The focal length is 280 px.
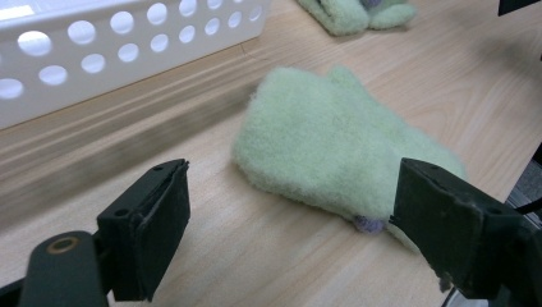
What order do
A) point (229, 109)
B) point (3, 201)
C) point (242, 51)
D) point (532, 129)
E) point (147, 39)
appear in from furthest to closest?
point (532, 129)
point (242, 51)
point (229, 109)
point (147, 39)
point (3, 201)

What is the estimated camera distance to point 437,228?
0.073 m

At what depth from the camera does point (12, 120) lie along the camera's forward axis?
111 mm

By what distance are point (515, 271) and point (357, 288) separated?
70mm

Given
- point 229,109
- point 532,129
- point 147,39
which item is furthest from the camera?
point 532,129

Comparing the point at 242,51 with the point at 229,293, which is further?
the point at 242,51

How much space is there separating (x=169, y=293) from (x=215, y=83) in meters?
0.105

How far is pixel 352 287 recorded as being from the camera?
118 millimetres

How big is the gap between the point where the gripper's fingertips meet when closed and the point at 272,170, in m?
0.009

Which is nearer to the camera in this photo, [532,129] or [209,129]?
[209,129]

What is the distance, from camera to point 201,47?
0.150 meters

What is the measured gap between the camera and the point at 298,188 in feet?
0.374

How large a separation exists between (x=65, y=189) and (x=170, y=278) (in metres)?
0.054

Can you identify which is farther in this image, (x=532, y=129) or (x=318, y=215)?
(x=532, y=129)

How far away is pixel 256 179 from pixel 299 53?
10.6cm

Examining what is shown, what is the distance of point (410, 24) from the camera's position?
24.6 cm

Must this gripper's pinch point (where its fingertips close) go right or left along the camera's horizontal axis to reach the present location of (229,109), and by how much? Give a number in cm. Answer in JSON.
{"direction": "left", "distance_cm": 3.2}

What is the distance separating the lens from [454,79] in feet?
0.718

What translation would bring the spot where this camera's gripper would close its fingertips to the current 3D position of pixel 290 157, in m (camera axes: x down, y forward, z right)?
(-0.006, 0.003, -0.001)

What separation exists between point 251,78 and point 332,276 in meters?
0.113

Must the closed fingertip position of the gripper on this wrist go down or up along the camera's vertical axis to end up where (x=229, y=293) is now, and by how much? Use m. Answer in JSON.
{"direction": "down", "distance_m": 0.046}

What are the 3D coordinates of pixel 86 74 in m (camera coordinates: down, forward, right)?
(-0.033, 0.116, -0.078)

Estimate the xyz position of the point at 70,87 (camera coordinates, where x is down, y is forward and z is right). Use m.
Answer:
(-0.028, 0.116, -0.085)

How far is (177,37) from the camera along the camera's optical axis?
0.437ft

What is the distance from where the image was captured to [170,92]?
14.3cm

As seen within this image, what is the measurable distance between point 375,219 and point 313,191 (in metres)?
0.031

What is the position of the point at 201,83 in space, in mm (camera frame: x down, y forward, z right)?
(-38, 151, -38)
